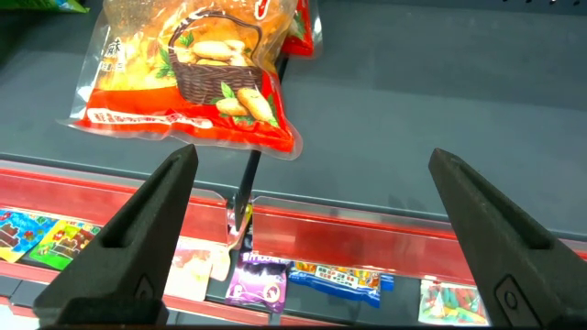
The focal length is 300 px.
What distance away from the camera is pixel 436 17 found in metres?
0.347

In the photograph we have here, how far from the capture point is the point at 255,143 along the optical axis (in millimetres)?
219

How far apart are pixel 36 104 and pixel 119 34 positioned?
0.363ft

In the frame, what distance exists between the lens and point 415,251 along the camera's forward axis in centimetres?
19.8

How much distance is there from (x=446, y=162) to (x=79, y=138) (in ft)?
0.827

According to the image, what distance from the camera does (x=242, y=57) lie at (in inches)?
7.93

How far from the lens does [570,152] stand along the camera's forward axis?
0.228 metres

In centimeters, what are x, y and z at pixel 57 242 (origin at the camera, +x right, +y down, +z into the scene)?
(-49.2, 15.3, 62.0)

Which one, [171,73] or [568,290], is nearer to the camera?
[568,290]

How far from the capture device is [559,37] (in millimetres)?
322

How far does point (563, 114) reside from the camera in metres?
0.253

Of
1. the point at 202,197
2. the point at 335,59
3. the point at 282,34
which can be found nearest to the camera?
the point at 202,197

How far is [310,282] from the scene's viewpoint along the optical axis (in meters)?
0.530

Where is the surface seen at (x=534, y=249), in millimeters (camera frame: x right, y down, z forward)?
(63, 21, 78)

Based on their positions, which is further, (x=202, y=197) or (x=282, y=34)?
(x=282, y=34)

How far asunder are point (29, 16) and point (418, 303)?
695mm

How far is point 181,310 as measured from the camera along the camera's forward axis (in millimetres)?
586

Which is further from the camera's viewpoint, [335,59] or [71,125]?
[335,59]

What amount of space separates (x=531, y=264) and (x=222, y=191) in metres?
0.168

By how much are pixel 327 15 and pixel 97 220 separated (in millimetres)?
314

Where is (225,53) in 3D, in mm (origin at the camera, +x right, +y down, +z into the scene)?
(-45, -77, 200)

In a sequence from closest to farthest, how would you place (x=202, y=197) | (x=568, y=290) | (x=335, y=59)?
(x=568, y=290), (x=202, y=197), (x=335, y=59)

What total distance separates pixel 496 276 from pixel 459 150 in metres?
0.163
